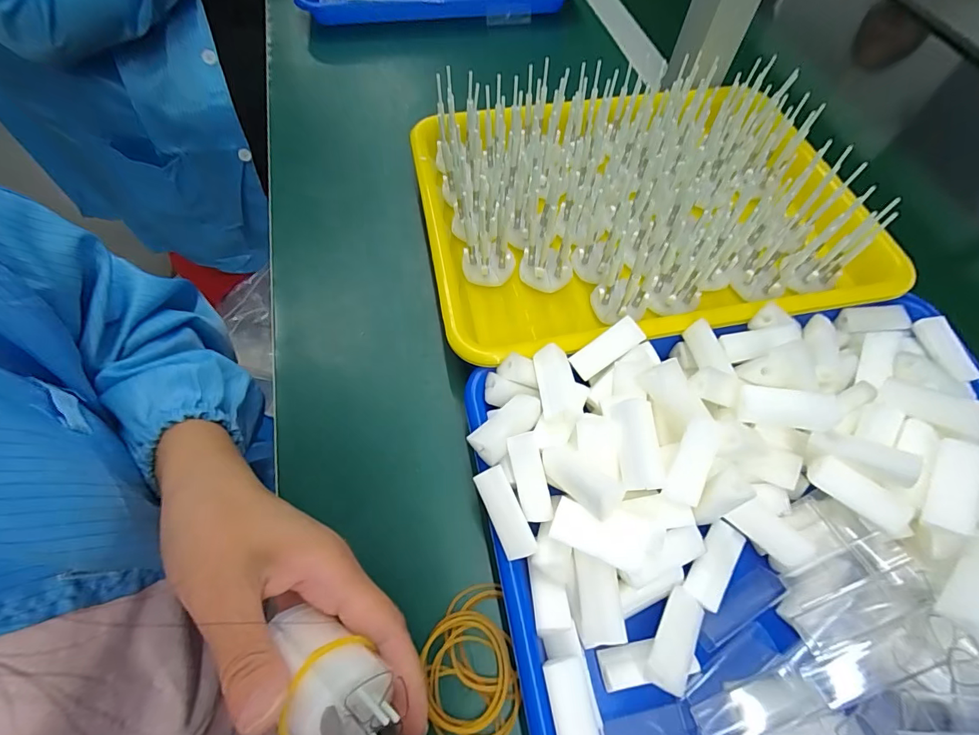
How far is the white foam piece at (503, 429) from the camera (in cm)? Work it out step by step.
Edge pixels: (477, 454), (535, 396)
Real size ≈ 4.5 cm
Size in the image = sqrt((535 - 477)^2 + (454 - 396)^2) = 82 px
Focal length ≈ 440 px
Depth = focal length * real size / size in the image = 440 * 4.5 / 82 = 24.1 cm
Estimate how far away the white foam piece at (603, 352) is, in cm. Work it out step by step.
Edge pixels: (575, 370), (638, 325)
Real size ≈ 4.7 cm
Size in the image = sqrt((638 - 575)^2 + (370 - 325)^2) = 77 px
Depth = focal length * real size / size in the image = 440 * 4.7 / 77 = 26.9 cm
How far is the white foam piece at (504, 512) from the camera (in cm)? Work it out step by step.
Edge pixels: (486, 469), (525, 557)
Real size ≈ 4.9 cm
Size in the image = sqrt((525 - 486)^2 + (557 - 469)^2) = 96 px
Depth = focal length * real size / size in the image = 440 * 4.9 / 96 = 22.5 cm
